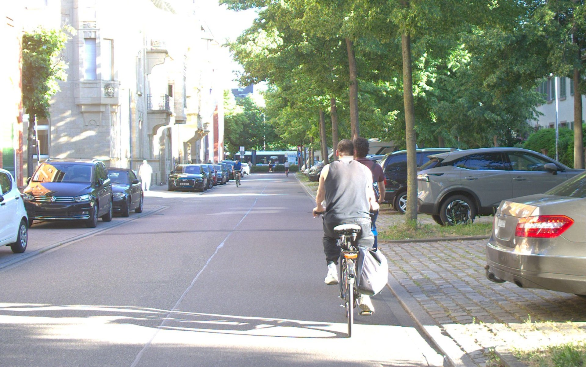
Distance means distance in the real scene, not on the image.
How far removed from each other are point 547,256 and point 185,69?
6349cm

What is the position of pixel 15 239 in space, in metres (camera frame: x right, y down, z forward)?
(-4.46, 0.97, 16.94)

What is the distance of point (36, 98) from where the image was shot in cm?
3850

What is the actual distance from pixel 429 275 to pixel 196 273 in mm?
3085

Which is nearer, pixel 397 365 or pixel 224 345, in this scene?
pixel 397 365

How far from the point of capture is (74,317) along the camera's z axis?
10474 mm

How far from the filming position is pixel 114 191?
26.4 meters

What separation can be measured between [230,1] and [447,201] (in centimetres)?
1225

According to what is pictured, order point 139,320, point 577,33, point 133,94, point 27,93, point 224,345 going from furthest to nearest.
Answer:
point 133,94 > point 27,93 > point 577,33 > point 139,320 > point 224,345

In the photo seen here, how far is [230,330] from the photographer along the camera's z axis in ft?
30.9

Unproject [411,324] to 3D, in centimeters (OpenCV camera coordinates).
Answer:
(112, 134, 972)

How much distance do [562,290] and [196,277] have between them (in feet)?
18.7

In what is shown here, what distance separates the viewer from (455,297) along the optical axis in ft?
36.5

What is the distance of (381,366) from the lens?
7.86 m

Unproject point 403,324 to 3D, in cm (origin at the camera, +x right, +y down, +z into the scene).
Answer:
(105, 134, 971)

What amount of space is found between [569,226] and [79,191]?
1739 cm

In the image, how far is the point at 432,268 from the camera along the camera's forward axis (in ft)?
45.6

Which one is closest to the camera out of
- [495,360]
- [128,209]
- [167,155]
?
[495,360]

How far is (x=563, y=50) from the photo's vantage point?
27726mm

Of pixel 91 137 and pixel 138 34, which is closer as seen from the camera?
pixel 91 137

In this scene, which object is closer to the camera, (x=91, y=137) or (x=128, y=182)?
(x=128, y=182)

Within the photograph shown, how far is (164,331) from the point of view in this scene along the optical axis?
943cm

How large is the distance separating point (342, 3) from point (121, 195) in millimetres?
12659
